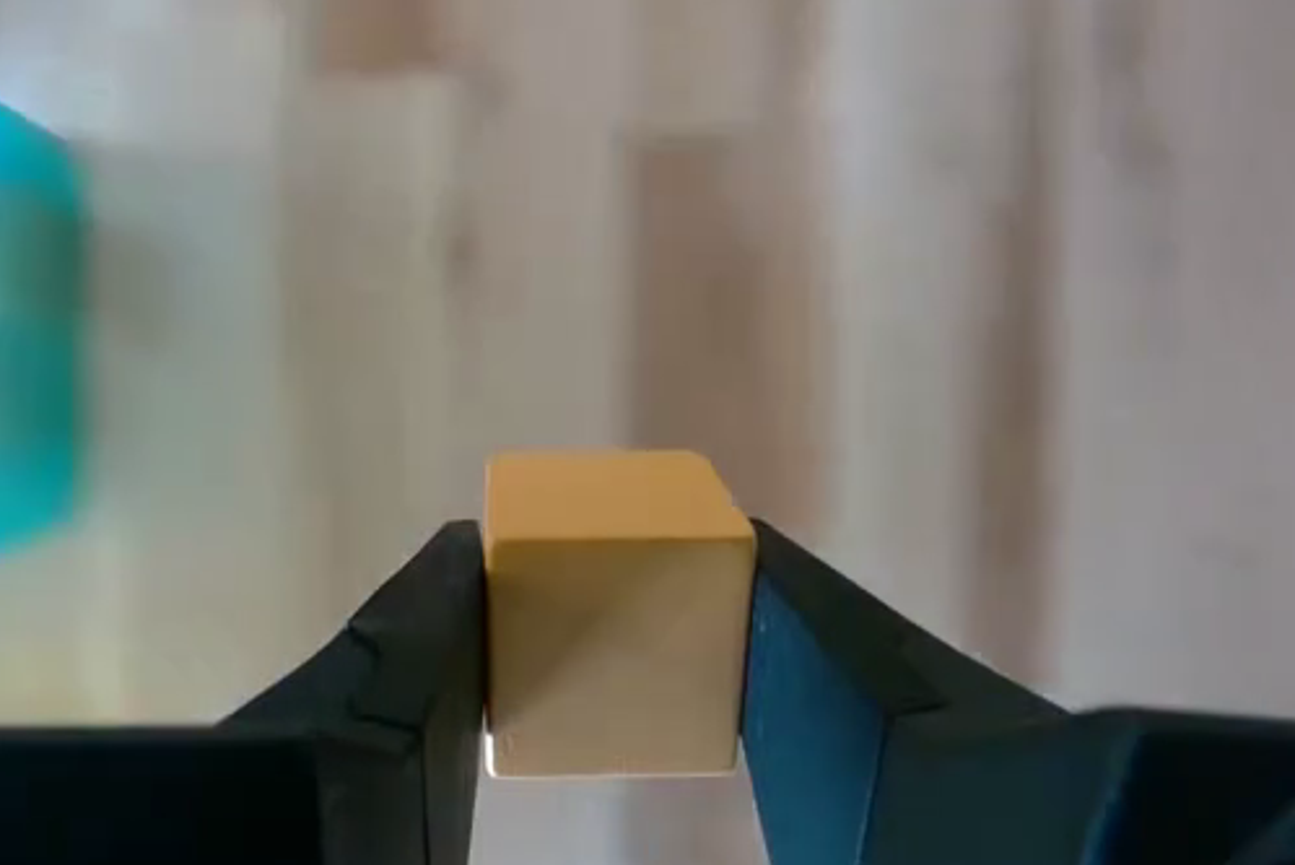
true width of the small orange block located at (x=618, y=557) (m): 0.03
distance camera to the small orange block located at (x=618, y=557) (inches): 3
